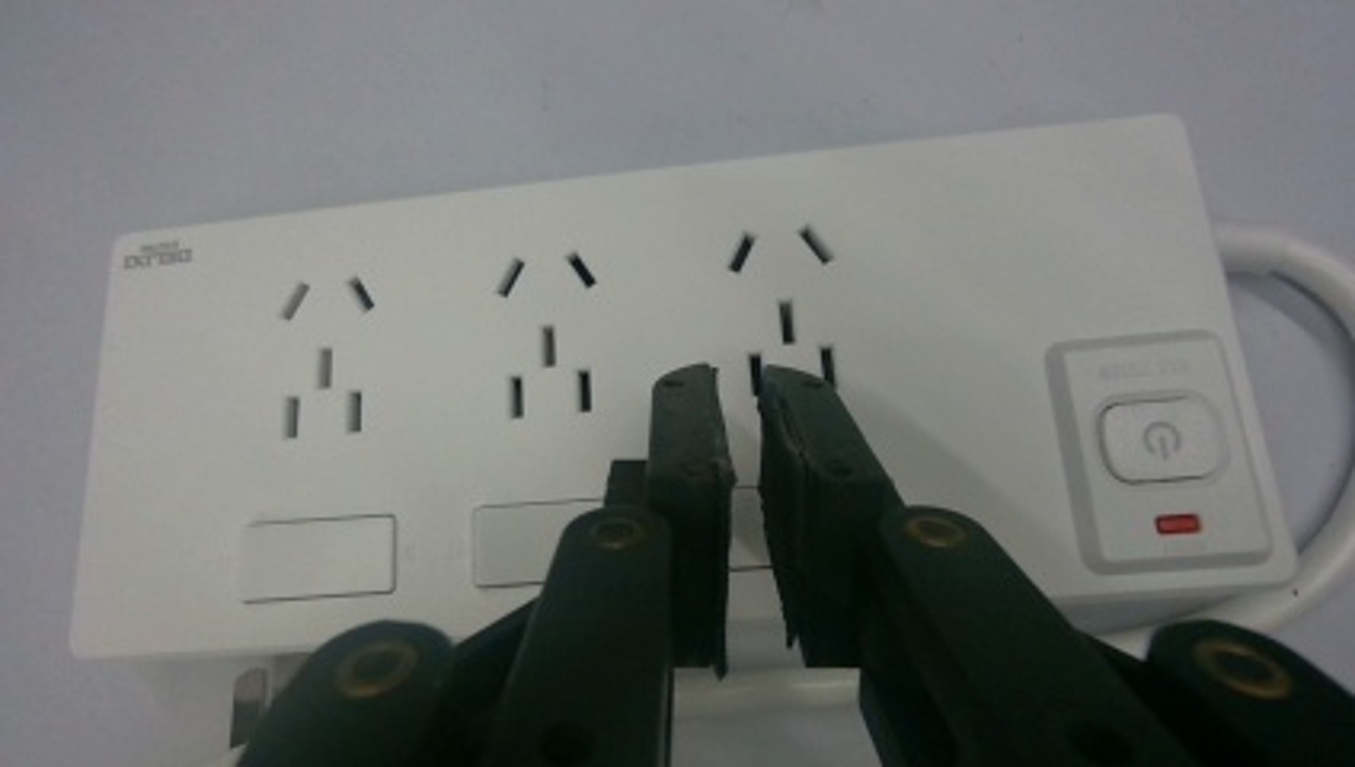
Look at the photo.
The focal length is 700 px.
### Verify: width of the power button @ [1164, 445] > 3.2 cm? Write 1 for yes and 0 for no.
0

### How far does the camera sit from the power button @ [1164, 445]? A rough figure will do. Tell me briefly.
From the viewpoint of this photo, the power button @ [1164, 445] is 11 cm away.

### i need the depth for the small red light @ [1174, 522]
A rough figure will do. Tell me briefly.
The range from the camera to the small red light @ [1174, 522] is 11 cm.

